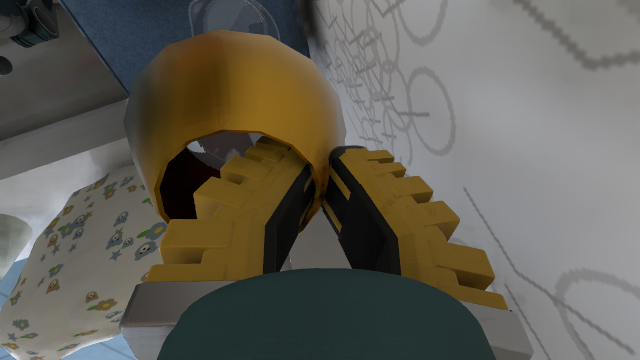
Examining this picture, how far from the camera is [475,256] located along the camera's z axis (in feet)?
0.247

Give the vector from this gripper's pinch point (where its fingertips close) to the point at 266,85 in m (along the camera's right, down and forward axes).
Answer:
(-0.019, -0.035, -0.021)

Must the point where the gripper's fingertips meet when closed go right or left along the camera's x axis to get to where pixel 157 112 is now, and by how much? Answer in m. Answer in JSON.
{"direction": "left", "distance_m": 0.055}

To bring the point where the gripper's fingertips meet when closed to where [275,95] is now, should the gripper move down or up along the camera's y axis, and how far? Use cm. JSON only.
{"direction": "up", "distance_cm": 3.2}

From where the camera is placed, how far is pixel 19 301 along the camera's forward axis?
16.29 inches

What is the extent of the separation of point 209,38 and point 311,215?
3.00 inches

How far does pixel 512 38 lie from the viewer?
15.2cm

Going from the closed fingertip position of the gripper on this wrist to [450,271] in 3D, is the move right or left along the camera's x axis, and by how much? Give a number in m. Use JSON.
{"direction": "right", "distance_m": 0.032}

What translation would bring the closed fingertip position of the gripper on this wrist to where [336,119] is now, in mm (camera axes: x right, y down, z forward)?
(7, -29, 7)

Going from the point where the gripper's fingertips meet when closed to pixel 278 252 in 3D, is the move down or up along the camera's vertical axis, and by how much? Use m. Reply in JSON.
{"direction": "down", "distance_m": 0.020}

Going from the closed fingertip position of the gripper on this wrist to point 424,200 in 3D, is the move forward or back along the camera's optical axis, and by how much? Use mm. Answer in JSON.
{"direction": "back", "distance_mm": 20}

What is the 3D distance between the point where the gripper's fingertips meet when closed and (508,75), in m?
0.131

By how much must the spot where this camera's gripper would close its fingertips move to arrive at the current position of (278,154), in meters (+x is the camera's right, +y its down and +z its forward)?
(-0.015, -0.012, -0.017)

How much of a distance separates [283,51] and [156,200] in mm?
72

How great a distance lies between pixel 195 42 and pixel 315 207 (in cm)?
7.6

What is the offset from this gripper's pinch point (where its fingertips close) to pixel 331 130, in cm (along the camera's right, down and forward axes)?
(0.4, -2.3, 0.0)

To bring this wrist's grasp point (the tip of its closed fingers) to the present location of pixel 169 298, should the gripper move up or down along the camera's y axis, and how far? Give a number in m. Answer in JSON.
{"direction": "down", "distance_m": 0.020}

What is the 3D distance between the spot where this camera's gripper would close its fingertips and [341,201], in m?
0.014

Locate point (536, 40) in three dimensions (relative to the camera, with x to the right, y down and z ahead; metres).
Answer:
(0.106, -0.068, 0.139)

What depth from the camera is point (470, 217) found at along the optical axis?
0.259 m
